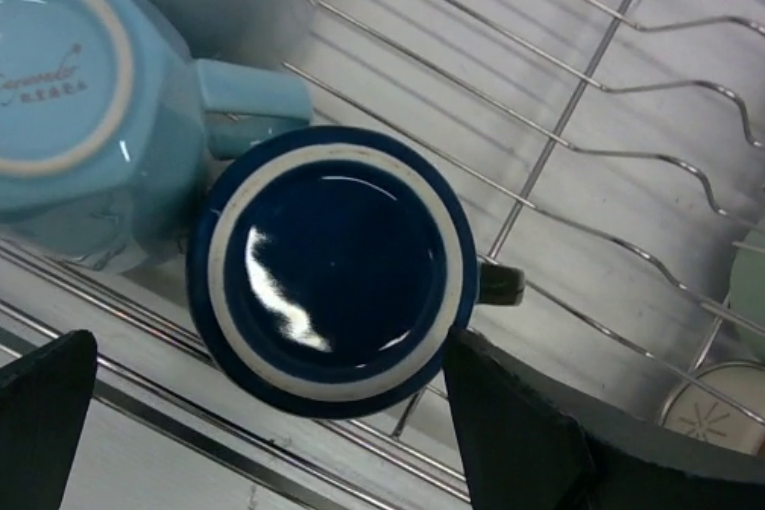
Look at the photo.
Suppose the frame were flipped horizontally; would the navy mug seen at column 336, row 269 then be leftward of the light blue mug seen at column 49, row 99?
Yes
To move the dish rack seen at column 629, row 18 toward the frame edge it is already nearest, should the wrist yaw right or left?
Left
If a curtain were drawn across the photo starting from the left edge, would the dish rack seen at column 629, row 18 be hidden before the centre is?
No
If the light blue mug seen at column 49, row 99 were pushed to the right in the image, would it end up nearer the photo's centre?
Yes
